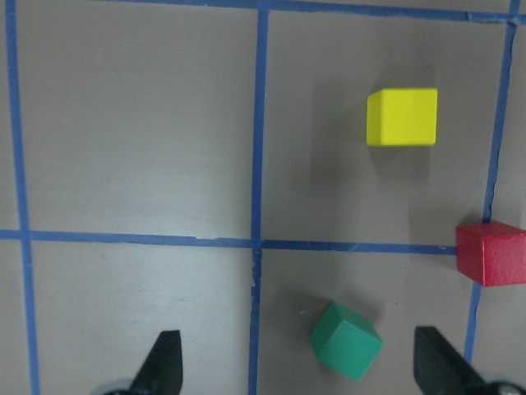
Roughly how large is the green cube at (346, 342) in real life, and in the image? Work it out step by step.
True span ≈ 6.2 cm
Opposite edges: (317, 325), (374, 358)
Span in pixels = √((374 − 317)² + (358 − 325)²) = 66 px
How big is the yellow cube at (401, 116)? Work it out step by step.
True span ≈ 6.1 cm
Opposite edges: (367, 116), (436, 116)
Span in pixels = 436 − 367 = 69 px
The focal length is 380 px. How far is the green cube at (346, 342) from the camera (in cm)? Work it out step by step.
Depth = focal length × true span ÷ span in pixels = 380 × 6.2 ÷ 66 = 35.7 cm
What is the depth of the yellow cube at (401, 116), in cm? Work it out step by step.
Depth = focal length × true span ÷ span in pixels = 380 × 6.1 ÷ 69 = 33.6 cm
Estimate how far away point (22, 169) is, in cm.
38.3
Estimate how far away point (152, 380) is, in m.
0.112
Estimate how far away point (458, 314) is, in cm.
41.7
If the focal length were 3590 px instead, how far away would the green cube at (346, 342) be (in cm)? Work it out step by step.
Depth = focal length × true span ÷ span in pixels = 3590 × 6.2 ÷ 66 = 337.2 cm
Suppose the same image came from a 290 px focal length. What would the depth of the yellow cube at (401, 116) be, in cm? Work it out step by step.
Depth = focal length × true span ÷ span in pixels = 290 × 6.1 ÷ 69 = 25.6 cm
